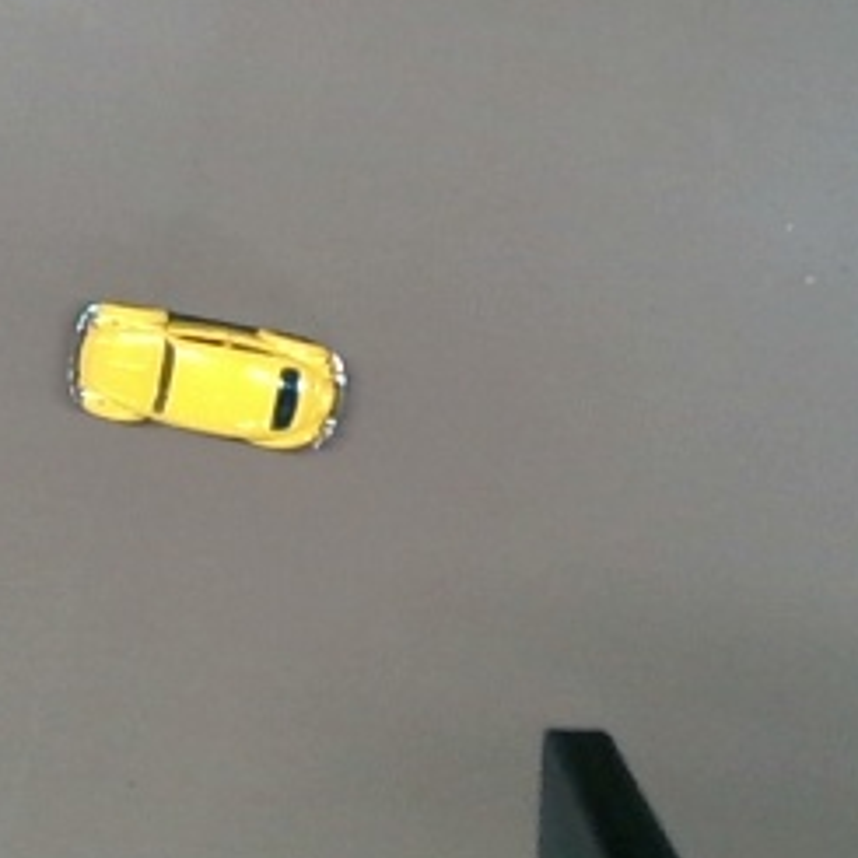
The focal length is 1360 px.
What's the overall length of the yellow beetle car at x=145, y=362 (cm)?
10.9 centimetres
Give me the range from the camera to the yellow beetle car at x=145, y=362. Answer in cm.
54.5 centimetres
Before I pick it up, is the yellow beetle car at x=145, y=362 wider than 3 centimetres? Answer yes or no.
Yes
